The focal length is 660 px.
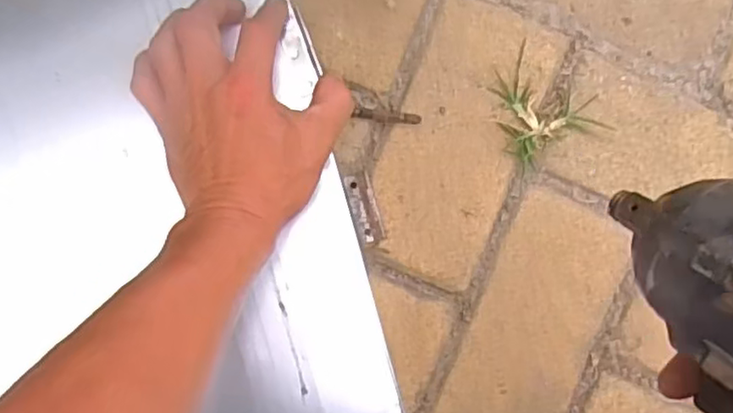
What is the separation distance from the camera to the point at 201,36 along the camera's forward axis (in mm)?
371

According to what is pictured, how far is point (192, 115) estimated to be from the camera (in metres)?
0.37

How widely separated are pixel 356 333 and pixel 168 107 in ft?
0.58

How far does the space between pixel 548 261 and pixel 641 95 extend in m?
0.13

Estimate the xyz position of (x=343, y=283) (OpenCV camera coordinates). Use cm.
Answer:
(-1.5, 4.9, 41.8)

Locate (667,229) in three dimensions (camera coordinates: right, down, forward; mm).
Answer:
(102, 8, 222)

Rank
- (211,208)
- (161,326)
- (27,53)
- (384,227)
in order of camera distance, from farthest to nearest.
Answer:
(27,53) > (384,227) > (211,208) > (161,326)

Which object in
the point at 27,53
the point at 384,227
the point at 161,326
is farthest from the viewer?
the point at 27,53

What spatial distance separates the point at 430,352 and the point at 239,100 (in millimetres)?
212

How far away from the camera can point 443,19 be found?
444 millimetres

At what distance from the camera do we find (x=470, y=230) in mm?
443

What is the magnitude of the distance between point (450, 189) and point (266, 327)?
151 millimetres

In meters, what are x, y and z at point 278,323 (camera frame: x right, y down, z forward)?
(-0.055, 0.073, 0.412)

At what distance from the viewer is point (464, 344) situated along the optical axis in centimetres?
44.9

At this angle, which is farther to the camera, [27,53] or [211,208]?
[27,53]

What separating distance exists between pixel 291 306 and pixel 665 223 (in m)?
0.25

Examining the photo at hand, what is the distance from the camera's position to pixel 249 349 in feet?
1.34

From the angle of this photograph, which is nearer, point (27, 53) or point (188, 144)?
point (188, 144)

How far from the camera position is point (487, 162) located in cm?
44.2

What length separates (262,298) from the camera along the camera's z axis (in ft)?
1.35

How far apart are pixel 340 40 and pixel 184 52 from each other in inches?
4.36

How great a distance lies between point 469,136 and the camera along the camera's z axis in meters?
0.44

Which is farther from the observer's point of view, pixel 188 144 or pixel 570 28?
pixel 570 28
